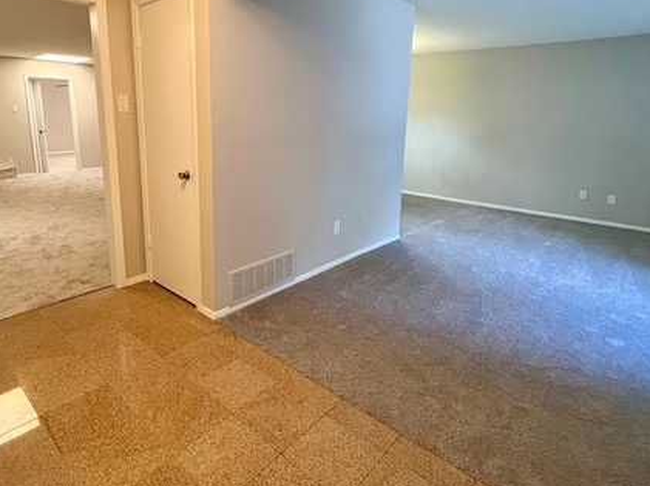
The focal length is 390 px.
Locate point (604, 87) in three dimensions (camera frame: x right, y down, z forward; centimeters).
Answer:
(345, -199, 513)

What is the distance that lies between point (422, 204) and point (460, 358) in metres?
4.12

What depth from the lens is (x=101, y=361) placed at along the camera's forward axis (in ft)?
6.98

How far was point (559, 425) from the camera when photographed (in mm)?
2007

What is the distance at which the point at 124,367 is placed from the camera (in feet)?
6.88

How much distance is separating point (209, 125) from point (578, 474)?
7.76ft

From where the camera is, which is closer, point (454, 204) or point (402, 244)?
point (402, 244)

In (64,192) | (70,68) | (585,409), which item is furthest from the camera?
(70,68)

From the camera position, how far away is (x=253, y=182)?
104 inches

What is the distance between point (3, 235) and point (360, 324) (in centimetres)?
400

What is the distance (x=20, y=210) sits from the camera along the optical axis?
4.96 m

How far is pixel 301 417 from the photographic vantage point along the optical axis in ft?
6.20

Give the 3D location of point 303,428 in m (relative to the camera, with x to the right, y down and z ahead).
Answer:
(-0.11, 0.79, 1.83)

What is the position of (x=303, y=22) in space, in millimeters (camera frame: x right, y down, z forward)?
(-162, -1588, 2655)

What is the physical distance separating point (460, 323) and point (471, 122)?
432cm

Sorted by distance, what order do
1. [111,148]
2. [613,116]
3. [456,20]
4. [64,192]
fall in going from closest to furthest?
[111,148] < [456,20] < [613,116] < [64,192]

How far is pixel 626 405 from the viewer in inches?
85.8

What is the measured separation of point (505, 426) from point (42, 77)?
377 inches

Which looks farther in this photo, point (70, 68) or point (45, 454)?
point (70, 68)

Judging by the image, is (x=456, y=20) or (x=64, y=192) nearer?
(x=456, y=20)

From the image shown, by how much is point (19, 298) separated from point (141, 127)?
1.52 m

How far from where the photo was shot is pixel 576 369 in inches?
95.3

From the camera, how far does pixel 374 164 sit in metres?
3.83
